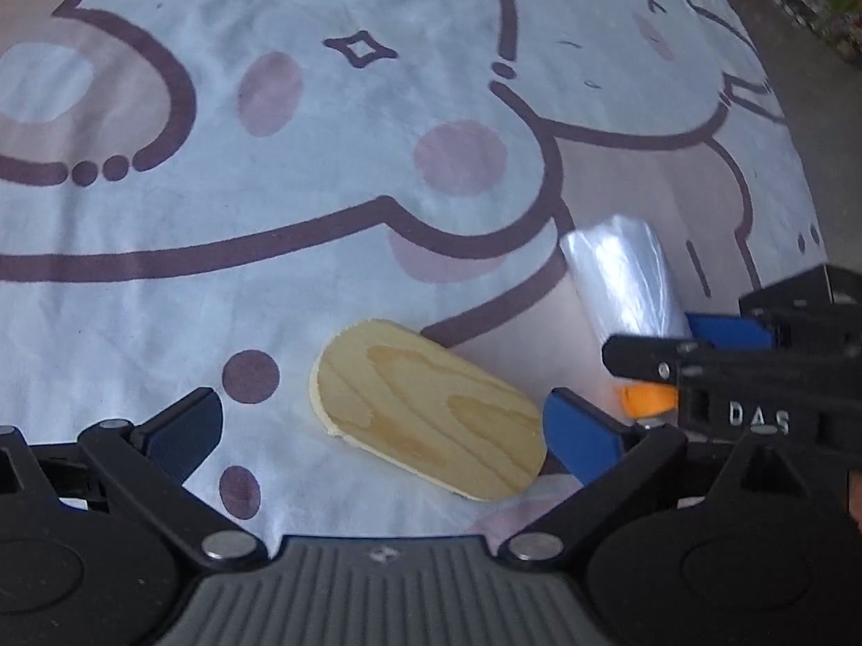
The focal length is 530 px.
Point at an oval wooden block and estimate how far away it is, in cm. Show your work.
Pixel: (428, 416)
Endpoints: (403, 468), (457, 355)
Span in the image = √((457 - 403)² + (468 - 355)²) = 125 px
Physical span ≈ 4.4 cm
Distance from the camera = focal length × physical span / span in the image = 530 × 4.4 / 125 = 18.7 cm
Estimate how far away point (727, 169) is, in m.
0.316
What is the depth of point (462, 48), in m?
0.270
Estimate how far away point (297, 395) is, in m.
0.191
